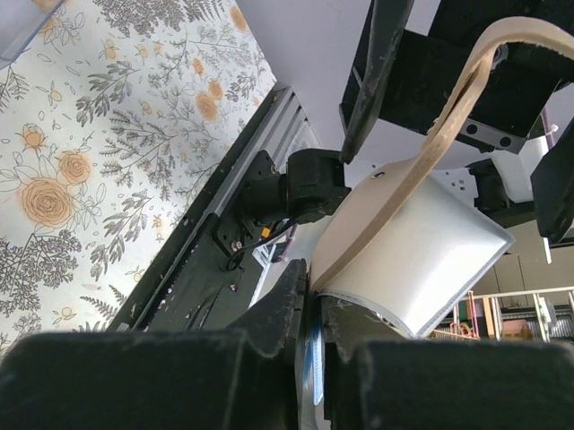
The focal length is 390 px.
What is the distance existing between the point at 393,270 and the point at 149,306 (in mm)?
340

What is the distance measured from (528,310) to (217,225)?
4285 mm

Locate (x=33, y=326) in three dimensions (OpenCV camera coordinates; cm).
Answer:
(-19.0, 8.4, 30.3)

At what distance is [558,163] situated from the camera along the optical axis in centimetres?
16.3

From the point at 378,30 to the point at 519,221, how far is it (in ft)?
1.437

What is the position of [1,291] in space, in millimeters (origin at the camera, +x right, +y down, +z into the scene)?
(-204, 55, 290)

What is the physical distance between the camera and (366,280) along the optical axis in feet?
0.354

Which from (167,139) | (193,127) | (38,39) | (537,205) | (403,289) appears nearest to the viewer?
(403,289)

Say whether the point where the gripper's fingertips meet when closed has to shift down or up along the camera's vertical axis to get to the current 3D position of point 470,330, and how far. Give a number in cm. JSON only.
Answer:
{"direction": "down", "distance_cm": 116.4}

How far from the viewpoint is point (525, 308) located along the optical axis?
379.3 centimetres

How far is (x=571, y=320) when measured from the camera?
3.538 meters

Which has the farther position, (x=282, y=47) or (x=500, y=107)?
(x=282, y=47)

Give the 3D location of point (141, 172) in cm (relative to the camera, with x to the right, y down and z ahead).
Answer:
(-15.3, -4.5, 41.9)

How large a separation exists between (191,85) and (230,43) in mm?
148

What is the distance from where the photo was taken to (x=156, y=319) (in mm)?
396

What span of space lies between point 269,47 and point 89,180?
0.479 m

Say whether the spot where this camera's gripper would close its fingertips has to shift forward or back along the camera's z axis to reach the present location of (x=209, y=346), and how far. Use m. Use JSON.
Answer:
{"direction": "back", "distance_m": 0.115}

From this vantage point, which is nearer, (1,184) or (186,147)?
(1,184)

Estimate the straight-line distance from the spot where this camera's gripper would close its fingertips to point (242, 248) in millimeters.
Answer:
375

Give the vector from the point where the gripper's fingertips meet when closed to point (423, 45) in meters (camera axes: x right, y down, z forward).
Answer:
(0.064, -0.112, 0.053)

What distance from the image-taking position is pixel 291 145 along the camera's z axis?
723 millimetres

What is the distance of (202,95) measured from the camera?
1.743 feet

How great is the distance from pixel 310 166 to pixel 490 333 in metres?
3.998

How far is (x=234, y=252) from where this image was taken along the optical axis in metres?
0.507

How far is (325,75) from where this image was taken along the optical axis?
2.439 feet

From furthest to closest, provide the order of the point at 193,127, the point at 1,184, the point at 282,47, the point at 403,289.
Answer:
the point at 282,47 → the point at 193,127 → the point at 1,184 → the point at 403,289
